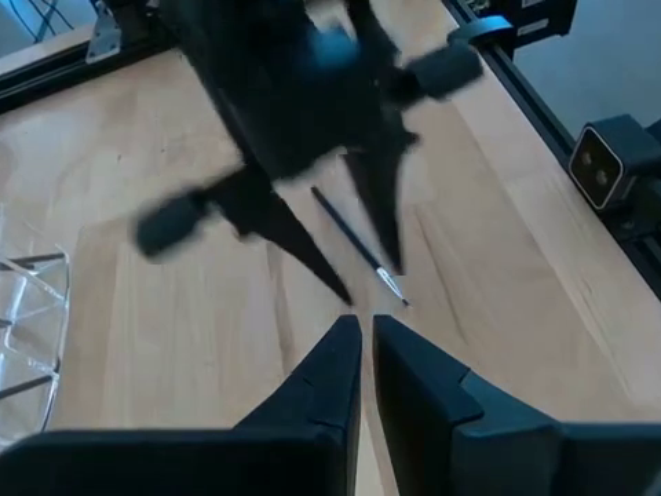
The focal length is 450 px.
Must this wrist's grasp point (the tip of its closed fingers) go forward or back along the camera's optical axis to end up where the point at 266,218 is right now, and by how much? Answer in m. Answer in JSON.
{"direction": "forward", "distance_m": 0.103}

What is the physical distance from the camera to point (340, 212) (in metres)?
0.359

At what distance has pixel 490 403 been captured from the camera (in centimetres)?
6.4

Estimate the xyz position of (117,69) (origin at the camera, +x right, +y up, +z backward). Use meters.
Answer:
(-0.291, 0.244, -0.600)

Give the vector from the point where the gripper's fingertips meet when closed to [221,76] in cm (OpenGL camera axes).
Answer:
(-5.2, 9.1, -7.3)

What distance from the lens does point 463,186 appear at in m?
0.344

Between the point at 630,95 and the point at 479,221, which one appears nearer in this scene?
the point at 479,221

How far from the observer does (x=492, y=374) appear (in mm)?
262

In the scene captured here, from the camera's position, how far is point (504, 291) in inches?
11.36

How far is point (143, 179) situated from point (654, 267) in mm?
433

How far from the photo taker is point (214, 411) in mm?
290

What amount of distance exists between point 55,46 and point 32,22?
272.0 centimetres

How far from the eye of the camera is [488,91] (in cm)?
39.7

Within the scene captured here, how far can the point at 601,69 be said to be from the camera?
1.578 meters

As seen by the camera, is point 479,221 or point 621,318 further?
point 479,221

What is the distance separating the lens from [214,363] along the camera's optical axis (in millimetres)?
310

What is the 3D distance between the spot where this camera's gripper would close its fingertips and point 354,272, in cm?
21.6

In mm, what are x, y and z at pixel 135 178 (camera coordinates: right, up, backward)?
(-201, 72, -455)

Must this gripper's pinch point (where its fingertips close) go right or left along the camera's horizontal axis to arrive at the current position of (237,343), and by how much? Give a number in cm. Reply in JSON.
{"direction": "left", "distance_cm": 7.3}

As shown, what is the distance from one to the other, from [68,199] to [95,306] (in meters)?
0.160

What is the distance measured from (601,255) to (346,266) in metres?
0.167

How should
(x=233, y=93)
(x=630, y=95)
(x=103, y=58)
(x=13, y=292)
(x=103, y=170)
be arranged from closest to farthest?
(x=233, y=93), (x=13, y=292), (x=103, y=170), (x=103, y=58), (x=630, y=95)

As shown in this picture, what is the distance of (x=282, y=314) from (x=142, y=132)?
308 mm

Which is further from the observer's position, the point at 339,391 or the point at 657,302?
the point at 657,302

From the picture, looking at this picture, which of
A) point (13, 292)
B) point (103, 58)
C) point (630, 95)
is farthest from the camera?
point (630, 95)

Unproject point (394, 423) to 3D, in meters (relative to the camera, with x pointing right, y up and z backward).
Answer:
(0.012, -0.034, -0.086)

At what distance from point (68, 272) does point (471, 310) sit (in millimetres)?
351
